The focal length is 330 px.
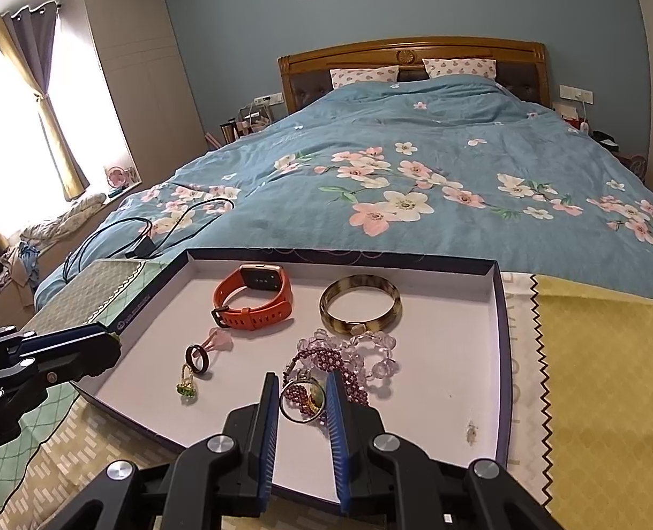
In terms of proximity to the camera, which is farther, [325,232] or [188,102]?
[188,102]

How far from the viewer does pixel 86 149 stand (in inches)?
75.95

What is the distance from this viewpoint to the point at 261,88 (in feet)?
7.505

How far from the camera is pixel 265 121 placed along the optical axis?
2.356 meters

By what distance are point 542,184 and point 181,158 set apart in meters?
2.625

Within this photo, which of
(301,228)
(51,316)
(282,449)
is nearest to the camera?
(282,449)

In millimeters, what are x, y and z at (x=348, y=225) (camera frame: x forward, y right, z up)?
(488, 33, 59)

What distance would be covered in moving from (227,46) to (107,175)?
1403mm

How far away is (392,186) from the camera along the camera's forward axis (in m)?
0.581

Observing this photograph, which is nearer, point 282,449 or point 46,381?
point 46,381

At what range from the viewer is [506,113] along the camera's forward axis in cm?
128.7

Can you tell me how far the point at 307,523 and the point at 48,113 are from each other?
9.050 ft

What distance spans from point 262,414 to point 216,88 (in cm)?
292.4

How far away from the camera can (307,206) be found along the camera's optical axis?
54.4 cm

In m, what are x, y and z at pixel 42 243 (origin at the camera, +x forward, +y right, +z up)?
(1.506, -1.774, 0.201)

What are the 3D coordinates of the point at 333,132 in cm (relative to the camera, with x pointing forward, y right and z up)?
(96.5, 2.7, 41.2)

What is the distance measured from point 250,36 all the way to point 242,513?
9.001 ft

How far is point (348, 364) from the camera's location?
0.635 feet

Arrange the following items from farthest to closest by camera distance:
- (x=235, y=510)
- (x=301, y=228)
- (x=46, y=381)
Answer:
(x=301, y=228) → (x=46, y=381) → (x=235, y=510)

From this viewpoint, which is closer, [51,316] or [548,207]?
[51,316]

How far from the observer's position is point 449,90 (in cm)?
148.9

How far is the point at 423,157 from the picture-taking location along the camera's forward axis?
78.0 centimetres

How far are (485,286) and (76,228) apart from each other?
2.272m
